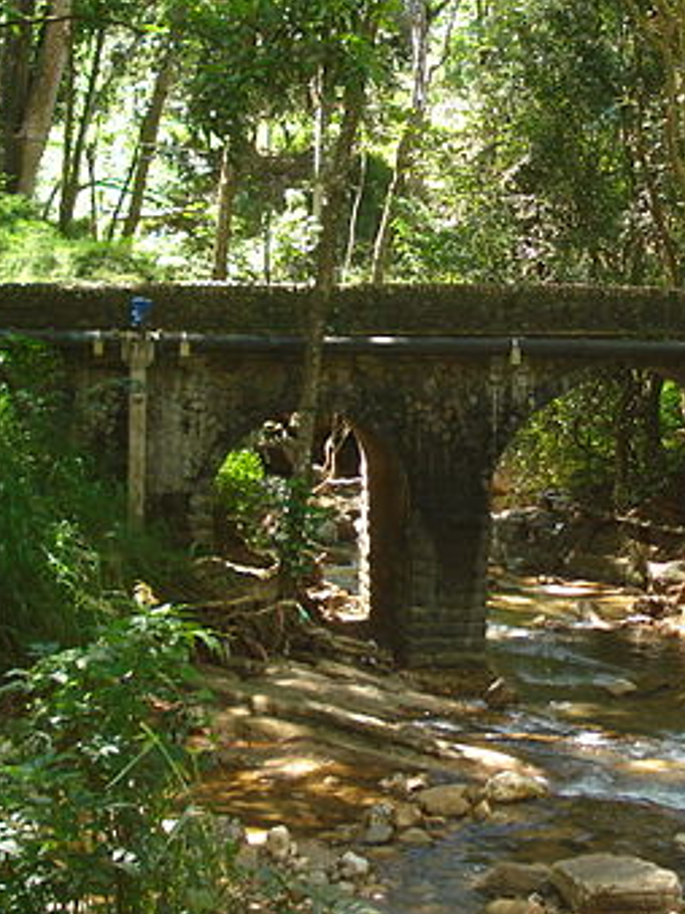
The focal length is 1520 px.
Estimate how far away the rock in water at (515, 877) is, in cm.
684.0
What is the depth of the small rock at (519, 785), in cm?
856.2
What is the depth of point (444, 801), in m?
8.016
